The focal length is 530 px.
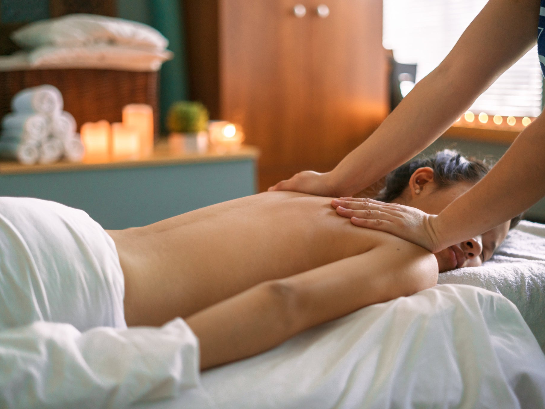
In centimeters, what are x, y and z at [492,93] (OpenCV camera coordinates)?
(125, -63, 298)

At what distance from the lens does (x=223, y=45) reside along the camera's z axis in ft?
9.21

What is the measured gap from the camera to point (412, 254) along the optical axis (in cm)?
98

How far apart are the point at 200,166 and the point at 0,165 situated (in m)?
0.84

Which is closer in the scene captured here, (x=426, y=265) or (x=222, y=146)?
(x=426, y=265)

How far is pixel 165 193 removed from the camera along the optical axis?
249 cm

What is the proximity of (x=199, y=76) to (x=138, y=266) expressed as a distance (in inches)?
92.5

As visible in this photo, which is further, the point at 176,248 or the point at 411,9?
the point at 411,9

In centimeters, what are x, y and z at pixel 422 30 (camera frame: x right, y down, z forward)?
(95, -111, 336)

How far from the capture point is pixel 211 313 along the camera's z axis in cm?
77

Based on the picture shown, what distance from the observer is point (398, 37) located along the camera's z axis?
11.7 feet

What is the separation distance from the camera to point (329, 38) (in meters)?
3.07

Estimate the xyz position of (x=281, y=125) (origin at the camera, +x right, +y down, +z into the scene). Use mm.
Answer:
(50, -451, 3047)

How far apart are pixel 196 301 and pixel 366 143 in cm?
58

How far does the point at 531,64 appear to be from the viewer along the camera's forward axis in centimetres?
273

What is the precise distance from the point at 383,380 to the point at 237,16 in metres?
2.41

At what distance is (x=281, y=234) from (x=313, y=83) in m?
2.20

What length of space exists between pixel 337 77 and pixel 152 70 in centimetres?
108

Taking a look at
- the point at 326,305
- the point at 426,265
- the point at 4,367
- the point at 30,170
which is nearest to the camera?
the point at 4,367

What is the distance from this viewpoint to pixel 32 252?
2.73 feet

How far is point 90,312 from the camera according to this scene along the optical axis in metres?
0.84

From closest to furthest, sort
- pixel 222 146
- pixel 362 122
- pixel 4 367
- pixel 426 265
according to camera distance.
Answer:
1. pixel 4 367
2. pixel 426 265
3. pixel 222 146
4. pixel 362 122

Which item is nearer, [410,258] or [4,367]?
[4,367]
